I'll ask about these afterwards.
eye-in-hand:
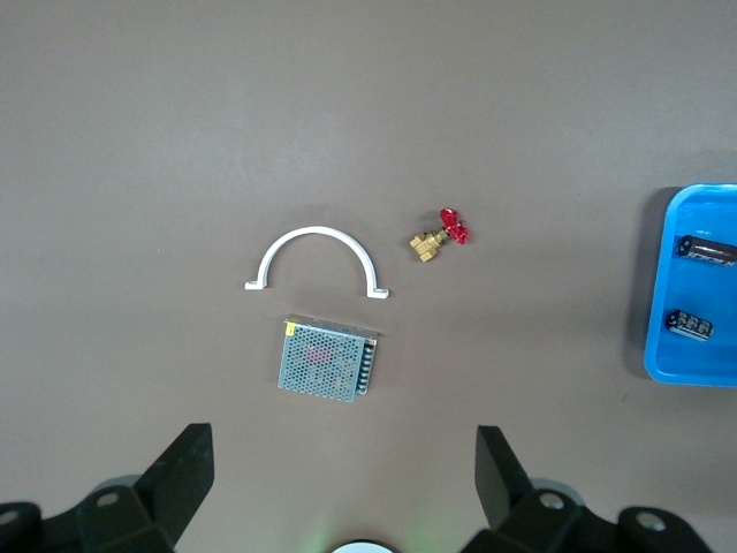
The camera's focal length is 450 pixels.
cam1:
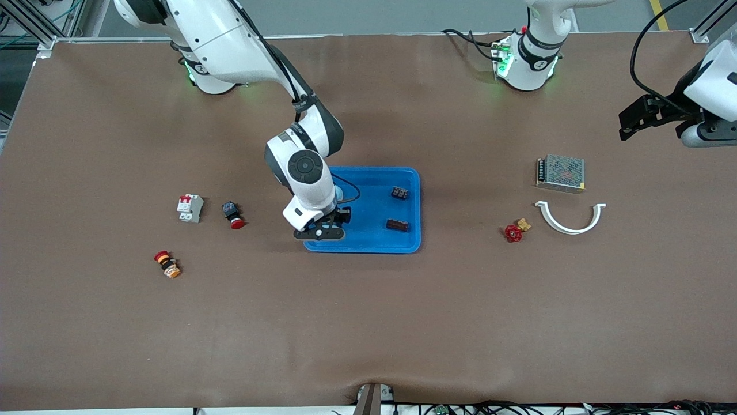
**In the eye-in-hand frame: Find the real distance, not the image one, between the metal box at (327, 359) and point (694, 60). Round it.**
approx. 60 cm

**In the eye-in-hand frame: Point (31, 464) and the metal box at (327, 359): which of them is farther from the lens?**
point (31, 464)

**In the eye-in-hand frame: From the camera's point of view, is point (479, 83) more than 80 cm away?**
no

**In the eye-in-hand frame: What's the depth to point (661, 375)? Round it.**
approx. 59 cm

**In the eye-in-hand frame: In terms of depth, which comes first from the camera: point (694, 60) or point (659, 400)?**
point (694, 60)

